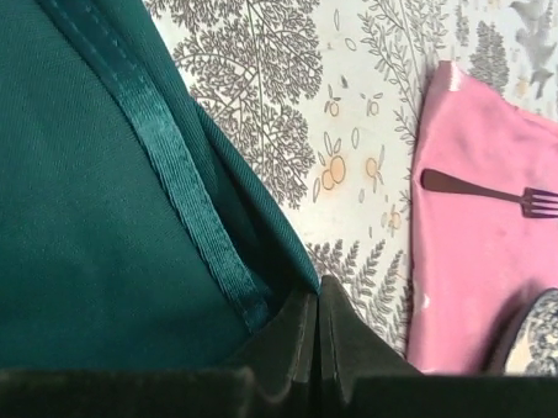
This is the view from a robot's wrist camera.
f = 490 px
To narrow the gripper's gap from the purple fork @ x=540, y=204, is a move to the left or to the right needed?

Right

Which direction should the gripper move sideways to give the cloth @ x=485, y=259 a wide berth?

Left

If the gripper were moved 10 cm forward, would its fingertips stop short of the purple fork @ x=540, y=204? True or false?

True

